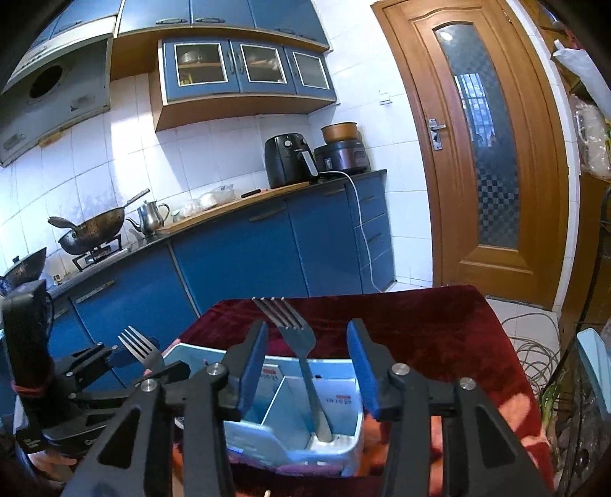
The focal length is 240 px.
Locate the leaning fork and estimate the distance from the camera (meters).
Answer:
(141, 348), 0.176 meters

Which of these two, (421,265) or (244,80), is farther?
(421,265)

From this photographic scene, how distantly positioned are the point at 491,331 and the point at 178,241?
2.547 feet

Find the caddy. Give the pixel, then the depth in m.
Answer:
(344, 455), 0.120 m

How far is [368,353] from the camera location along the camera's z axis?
8.8 cm

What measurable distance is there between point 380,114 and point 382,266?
0.963 m

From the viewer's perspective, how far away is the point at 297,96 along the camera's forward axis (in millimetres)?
1068

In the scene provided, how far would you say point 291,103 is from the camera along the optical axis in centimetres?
117.6

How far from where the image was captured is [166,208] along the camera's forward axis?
3.087 feet

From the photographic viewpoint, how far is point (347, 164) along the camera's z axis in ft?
4.023

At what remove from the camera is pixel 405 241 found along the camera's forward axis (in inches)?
55.85

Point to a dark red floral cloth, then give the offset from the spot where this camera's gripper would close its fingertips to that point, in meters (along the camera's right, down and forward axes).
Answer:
(439, 337), offset (0.186, 0.064, 0.151)

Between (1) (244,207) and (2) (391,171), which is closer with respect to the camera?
(1) (244,207)

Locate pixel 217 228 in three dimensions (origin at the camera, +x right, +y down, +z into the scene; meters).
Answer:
(-0.289, -0.120, 0.717)

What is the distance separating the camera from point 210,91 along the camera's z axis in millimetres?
758

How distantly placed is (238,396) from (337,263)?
42.87 inches

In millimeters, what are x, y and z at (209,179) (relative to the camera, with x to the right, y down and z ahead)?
(-525, -464, 1130)

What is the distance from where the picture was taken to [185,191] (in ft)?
3.459

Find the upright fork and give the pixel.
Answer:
[294, 337]

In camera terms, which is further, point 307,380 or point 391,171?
point 391,171

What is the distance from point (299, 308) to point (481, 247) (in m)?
1.175
